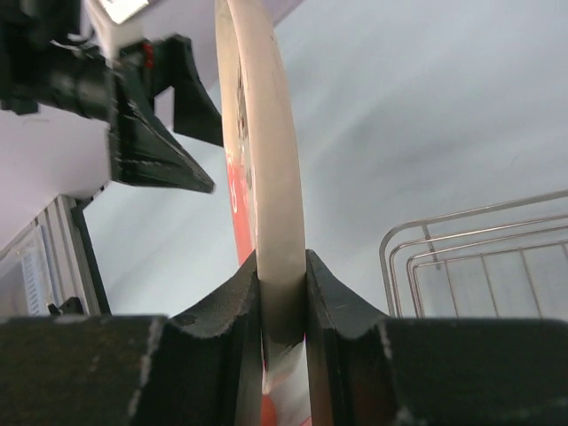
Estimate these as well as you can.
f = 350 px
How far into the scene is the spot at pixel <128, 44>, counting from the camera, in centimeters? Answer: It's roughly 28.5 centimeters from the lens.
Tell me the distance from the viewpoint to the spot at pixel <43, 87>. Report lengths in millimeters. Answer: That's 302 millimeters.
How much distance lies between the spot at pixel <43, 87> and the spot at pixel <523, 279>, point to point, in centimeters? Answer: About 45.4 centimeters, straight-line.
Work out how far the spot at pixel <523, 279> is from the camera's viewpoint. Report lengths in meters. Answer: That's 0.297 meters.
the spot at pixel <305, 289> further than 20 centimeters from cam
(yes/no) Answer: no
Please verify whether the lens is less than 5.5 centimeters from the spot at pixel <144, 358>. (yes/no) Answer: yes
